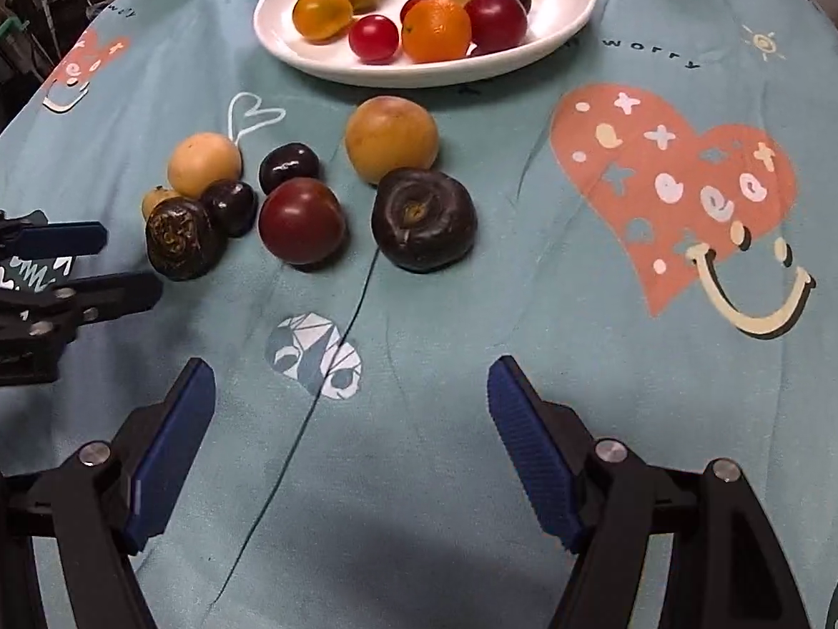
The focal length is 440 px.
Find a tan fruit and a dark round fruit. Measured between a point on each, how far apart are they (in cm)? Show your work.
Tan fruit: pixel (390, 140), depth ≈ 19.3 cm
Dark round fruit: pixel (422, 220), depth ≈ 18.2 cm
Offset across the image ≈ 3.9 cm
Depth offset = 19.3 - 18.2 = 1.1 cm
Total distance = √(offset across the image² + depth offset²) = √(3.9² + 1.1²) = 4.1 cm
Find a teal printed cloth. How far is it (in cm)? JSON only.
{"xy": [646, 355], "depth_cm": 14.7}
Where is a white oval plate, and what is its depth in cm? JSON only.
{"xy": [282, 47], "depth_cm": 26.7}
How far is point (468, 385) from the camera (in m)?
0.163
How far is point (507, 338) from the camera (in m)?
0.168
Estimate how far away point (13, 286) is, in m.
0.260
